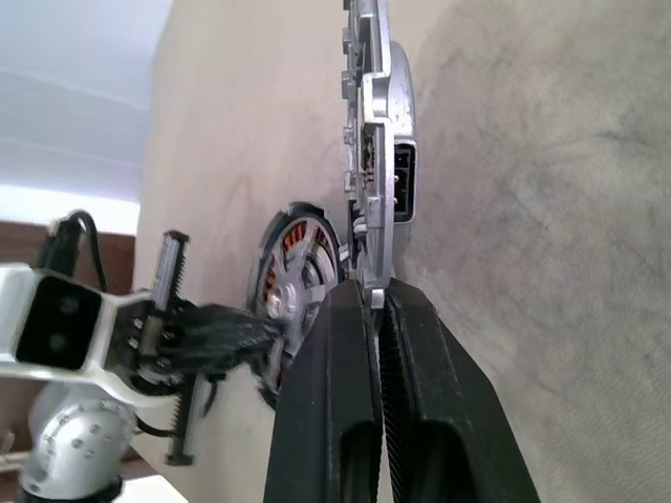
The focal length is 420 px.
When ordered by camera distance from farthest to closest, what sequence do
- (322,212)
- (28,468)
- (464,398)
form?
(28,468), (322,212), (464,398)

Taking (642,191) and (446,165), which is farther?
(446,165)

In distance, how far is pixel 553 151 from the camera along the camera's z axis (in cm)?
12.0

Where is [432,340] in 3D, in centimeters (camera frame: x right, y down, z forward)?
(1.7, 1.5, 7.1)

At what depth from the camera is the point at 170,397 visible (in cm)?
22.0

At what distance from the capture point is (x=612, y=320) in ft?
0.345

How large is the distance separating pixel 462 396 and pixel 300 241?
14.3 cm

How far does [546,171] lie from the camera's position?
12.1 centimetres

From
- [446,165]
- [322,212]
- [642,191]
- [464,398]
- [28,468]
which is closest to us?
[464,398]

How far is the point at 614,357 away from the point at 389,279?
0.065 metres

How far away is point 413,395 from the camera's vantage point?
0.062 metres

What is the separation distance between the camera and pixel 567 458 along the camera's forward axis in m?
0.112

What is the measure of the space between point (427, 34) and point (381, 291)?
126 mm

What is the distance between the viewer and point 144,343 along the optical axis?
0.206m

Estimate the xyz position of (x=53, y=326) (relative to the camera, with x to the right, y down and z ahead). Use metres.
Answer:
(-0.123, 0.033, 0.185)

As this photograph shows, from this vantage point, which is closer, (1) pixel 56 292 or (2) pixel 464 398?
(2) pixel 464 398

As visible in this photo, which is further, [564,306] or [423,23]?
[423,23]

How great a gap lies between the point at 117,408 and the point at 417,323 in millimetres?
275

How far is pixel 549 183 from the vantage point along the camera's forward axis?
0.120 meters

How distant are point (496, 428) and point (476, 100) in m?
0.117

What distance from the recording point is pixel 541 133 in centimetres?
12.3

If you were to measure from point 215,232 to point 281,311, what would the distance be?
0.671ft

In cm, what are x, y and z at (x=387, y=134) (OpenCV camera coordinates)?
(1.2, -2.4, 8.5)
